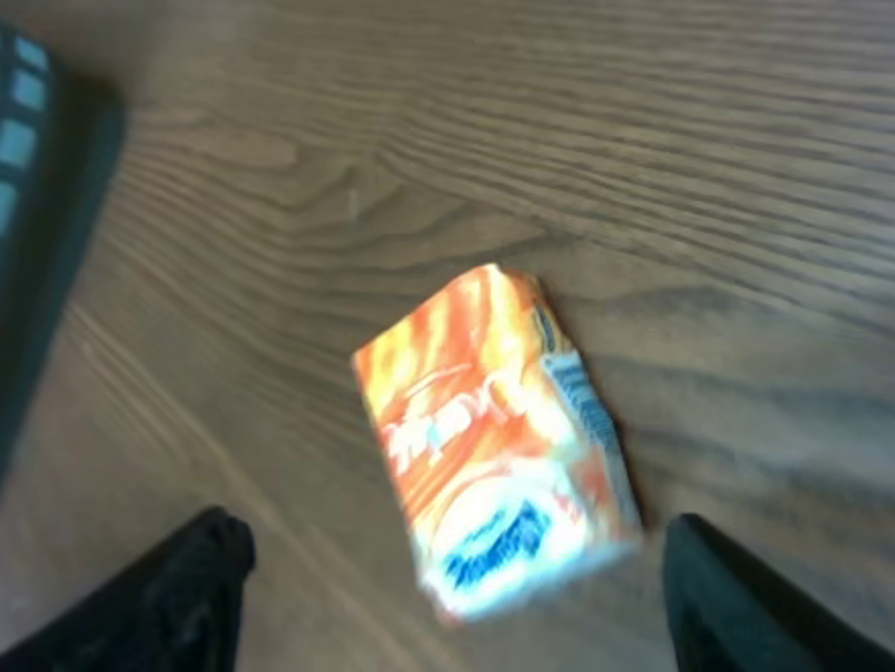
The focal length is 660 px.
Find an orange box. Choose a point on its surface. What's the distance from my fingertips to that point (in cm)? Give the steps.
Where the fingertips would meet: pixel (467, 546), depth ≈ 9.5 cm
Orange box: pixel (496, 427), depth ≈ 15.3 cm
Ahead = object depth - fingertip depth = 15.3 - 9.5 = 5.8 cm
Right of the fingertips ≈ 0.7 cm
Down from the fingertips ≈ -0.6 cm
Distance = √(ahead² + right² + down²) = √(5.8² + 0.7² + (-0.6)²) = 5.9 cm
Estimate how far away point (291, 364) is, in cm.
24.8
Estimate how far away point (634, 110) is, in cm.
18.2
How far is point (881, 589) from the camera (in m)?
0.128
